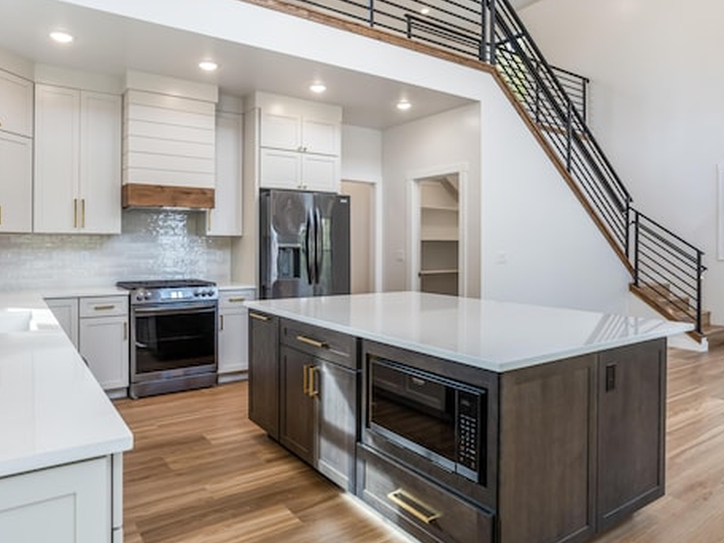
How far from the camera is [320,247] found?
16.1ft

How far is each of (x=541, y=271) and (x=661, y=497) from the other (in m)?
3.47

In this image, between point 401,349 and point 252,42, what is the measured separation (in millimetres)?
2543

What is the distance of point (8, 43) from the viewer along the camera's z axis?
340 centimetres

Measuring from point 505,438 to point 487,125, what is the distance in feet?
13.1

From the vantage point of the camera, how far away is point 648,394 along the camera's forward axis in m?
2.37

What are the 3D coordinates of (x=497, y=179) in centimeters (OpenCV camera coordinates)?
(135, -94, 528)

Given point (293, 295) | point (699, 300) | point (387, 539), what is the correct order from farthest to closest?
1. point (699, 300)
2. point (293, 295)
3. point (387, 539)

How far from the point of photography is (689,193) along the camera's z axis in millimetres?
6810

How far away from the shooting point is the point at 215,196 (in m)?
4.73

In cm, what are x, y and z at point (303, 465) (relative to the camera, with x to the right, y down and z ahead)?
(-33, 107, 290)

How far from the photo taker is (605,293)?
21.4ft

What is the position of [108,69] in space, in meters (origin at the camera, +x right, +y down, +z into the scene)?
(-2.05, -1.64, 3.98)

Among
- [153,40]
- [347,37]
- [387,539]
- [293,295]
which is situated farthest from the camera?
[293,295]

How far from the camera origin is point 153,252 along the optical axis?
4686mm

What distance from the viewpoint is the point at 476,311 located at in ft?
9.31

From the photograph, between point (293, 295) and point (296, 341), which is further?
point (293, 295)

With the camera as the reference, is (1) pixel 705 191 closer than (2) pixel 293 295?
No

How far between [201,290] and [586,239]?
14.8ft

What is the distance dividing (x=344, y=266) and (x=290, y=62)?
200cm

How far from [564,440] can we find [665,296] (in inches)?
218

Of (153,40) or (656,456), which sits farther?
(153,40)

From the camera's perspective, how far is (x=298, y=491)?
103 inches
